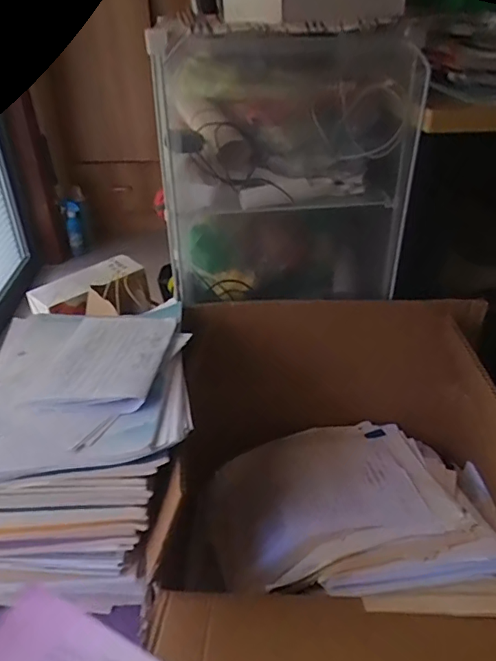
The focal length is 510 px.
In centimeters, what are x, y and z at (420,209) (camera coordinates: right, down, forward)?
(33.1, -23.2, 98.1)

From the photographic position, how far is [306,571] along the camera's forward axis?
59.6cm

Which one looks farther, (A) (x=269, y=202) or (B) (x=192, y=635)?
(A) (x=269, y=202)

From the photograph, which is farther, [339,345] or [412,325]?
[339,345]

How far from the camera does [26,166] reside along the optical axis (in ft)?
5.86

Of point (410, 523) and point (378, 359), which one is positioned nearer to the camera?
point (410, 523)

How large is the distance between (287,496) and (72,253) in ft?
5.16

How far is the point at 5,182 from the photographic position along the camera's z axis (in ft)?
5.57

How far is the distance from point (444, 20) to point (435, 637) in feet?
2.28

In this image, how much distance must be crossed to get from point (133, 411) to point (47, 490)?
0.12 m

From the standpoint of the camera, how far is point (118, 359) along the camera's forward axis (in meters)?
0.58

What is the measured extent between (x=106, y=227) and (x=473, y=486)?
1.78 m

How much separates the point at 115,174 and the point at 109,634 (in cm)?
192.1

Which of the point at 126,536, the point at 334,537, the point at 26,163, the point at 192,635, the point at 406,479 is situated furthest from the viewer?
the point at 26,163

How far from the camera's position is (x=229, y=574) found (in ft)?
2.25

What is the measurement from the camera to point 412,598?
0.52 meters

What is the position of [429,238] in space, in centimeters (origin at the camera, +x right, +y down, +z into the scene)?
(35.7, -18.0, 100.0)

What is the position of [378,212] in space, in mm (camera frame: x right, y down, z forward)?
(175, -158, 683)

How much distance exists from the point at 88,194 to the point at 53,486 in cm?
177.3

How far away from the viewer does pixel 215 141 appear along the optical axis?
0.68 metres

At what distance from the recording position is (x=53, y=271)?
2008mm

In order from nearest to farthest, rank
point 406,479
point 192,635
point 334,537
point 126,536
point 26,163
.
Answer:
point 192,635, point 126,536, point 334,537, point 406,479, point 26,163

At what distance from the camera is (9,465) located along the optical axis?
482 mm
